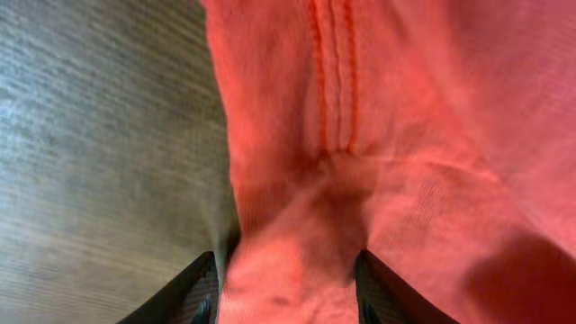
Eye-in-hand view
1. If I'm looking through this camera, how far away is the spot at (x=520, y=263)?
Roughly 11.8 centimeters
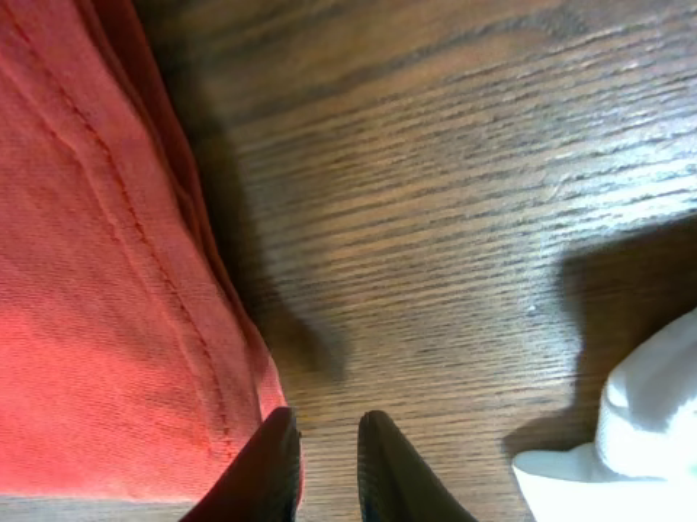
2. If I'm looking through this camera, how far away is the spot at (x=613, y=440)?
Roughly 9.5 centimeters
